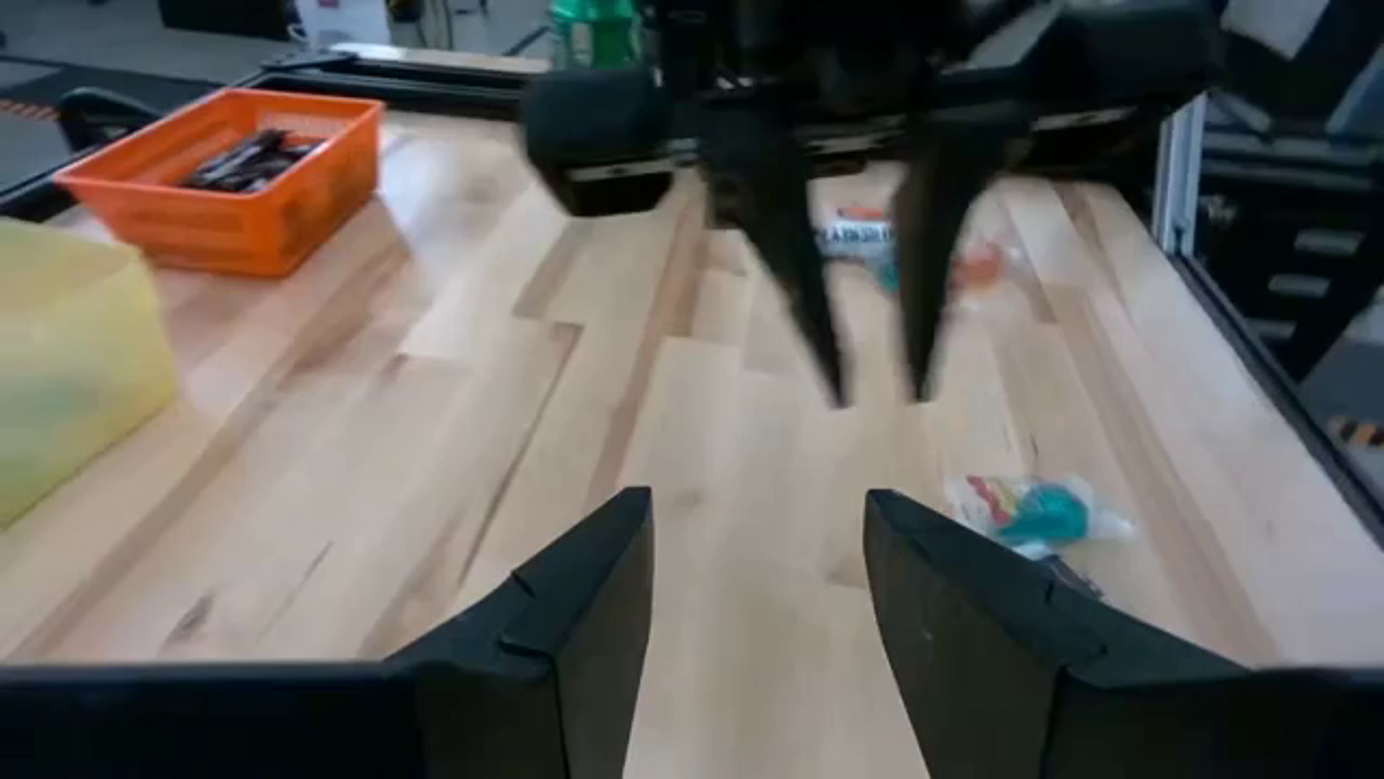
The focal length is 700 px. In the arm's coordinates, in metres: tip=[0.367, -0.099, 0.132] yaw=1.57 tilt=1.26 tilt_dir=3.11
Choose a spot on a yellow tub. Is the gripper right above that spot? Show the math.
Yellow tub: pixel (89, 375)
Spot straight below the gripper: below the picture
Offset right in the picture: about -0.246 m
Offset up in the picture: about 0.149 m
Picture right, in the arm's axes = (cos(yaw), sin(yaw)) = (cos(1.57), sin(1.57)) = (0.001, 1.000)
Picture up, in the arm's axes = (-sin(yaw), cos(yaw)) = (-1.000, 0.001)
Move = offset right * picture right + offset up * picture up = -0.246 * (0.001, 1.000) + 0.149 * (-1.000, 0.001) = (-0.149, -0.246) m
New position = tip + move = (0.367, -0.099) + (-0.149, -0.246) = (0.218, -0.345) m
Distance to move = sqrt((-0.149)^2 + (-0.246)^2) = 0.288 m
Lined up (within 0.02 m)? 0.288 >= 0.02, so no
